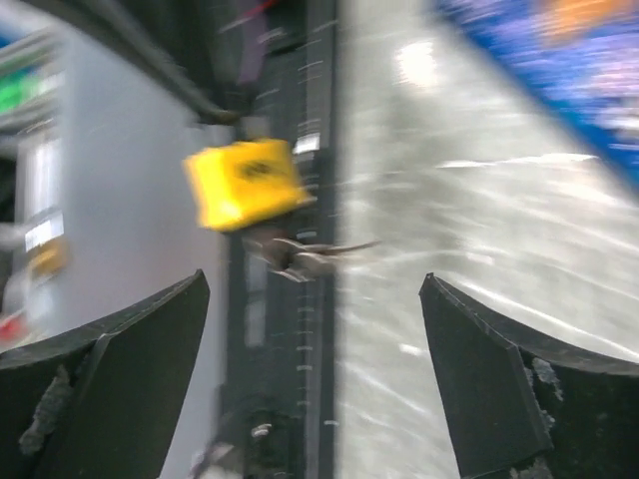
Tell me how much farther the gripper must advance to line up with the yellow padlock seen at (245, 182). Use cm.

5.3 cm

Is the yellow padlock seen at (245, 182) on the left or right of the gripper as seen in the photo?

left

